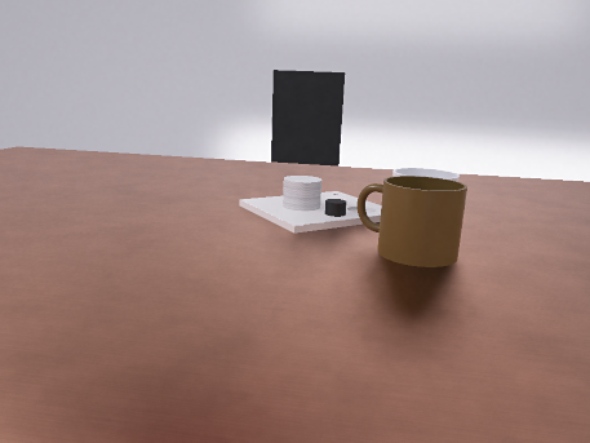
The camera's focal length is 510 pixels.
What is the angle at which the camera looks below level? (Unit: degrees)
15
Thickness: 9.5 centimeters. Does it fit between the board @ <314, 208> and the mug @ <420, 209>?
no
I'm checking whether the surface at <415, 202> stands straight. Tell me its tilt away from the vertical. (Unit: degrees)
0
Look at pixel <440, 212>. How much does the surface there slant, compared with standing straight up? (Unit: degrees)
0
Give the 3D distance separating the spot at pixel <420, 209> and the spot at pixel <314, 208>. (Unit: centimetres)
22.0
